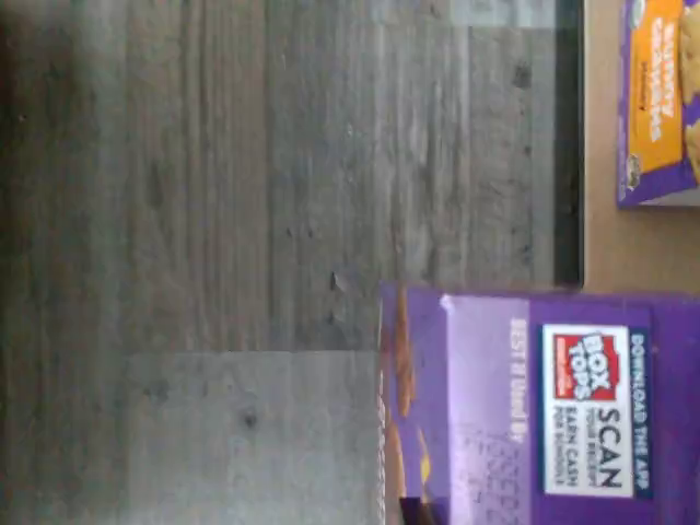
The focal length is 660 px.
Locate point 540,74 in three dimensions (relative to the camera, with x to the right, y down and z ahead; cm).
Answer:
(14.0, -15.4, 51.2)

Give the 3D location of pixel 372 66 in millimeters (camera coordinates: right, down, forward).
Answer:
(10, -159, 504)

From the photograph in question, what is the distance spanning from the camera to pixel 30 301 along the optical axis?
19.20 inches

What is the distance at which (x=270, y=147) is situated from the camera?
499 millimetres

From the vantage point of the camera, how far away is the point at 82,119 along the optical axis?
49.1 centimetres

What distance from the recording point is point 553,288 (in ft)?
1.678

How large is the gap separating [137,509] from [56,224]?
21.8cm

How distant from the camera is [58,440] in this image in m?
0.488

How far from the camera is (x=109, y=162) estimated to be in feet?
1.615

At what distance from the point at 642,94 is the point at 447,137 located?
14.6 centimetres

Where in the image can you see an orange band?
[662, 98]

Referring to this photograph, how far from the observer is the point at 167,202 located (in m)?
0.494

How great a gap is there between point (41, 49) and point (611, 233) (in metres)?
0.430

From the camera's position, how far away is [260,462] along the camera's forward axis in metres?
0.496

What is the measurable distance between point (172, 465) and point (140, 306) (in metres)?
0.120
